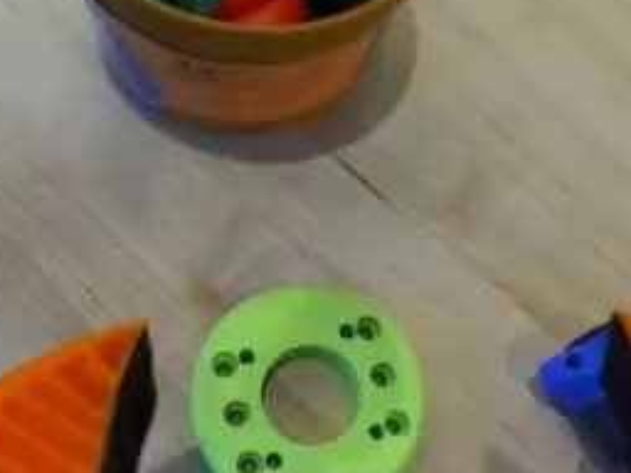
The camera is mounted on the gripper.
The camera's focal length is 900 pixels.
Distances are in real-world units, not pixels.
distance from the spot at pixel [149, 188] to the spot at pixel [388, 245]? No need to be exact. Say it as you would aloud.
Ten centimetres.
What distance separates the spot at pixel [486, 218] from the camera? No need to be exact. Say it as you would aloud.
Forty centimetres.
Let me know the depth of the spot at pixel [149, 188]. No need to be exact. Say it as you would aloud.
Thirty-eight centimetres.
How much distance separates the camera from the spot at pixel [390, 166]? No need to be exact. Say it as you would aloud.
Forty centimetres.
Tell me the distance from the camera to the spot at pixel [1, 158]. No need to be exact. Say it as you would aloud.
Thirty-seven centimetres.
